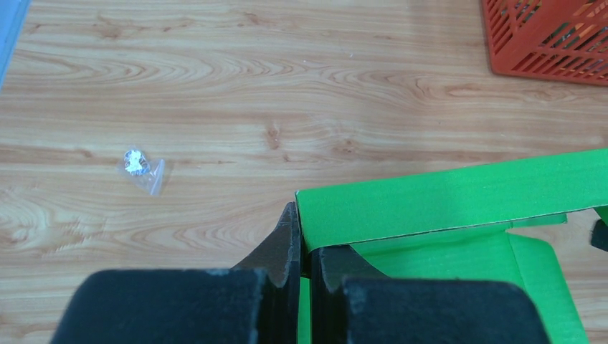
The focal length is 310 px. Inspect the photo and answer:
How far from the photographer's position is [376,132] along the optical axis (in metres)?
0.383

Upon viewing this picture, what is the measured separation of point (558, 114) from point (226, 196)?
44.7cm

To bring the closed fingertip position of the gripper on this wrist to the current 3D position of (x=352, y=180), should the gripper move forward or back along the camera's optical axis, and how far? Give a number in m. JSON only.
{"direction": "forward", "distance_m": 0.211}

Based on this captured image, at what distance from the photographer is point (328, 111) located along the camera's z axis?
38.6 cm

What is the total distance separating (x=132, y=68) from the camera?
38.4 cm

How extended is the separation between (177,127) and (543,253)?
359 mm

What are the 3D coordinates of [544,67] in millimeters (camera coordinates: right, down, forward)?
(301, -139, 392)

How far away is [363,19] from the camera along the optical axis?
43.7cm

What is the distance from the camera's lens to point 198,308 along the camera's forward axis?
3.1 cm

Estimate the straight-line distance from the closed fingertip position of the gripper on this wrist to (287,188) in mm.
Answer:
203

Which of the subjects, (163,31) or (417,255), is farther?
(163,31)

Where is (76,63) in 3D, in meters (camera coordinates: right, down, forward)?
(-0.290, -0.139, 0.380)

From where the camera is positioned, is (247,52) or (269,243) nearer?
(269,243)

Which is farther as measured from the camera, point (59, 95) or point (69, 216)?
point (59, 95)

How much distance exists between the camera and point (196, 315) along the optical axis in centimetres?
3.0

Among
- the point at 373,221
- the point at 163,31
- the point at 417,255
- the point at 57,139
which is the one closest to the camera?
the point at 373,221

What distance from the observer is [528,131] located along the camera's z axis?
40.1cm

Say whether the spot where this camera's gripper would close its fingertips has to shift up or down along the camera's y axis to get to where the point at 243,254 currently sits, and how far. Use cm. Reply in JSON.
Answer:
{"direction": "down", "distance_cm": 6.6}

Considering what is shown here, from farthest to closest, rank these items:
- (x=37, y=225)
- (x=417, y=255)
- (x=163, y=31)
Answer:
(x=163, y=31)
(x=37, y=225)
(x=417, y=255)

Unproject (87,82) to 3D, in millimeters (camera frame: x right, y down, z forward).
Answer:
(-270, -112, 373)

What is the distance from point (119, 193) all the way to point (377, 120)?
31.0 centimetres

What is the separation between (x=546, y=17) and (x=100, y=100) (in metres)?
0.507

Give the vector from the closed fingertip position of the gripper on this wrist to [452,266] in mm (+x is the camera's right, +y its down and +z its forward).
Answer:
(82, 34, 26)

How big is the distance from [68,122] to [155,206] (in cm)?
14.9

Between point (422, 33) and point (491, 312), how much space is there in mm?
482

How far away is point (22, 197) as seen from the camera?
32.5 centimetres

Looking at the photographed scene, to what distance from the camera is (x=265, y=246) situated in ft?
0.311
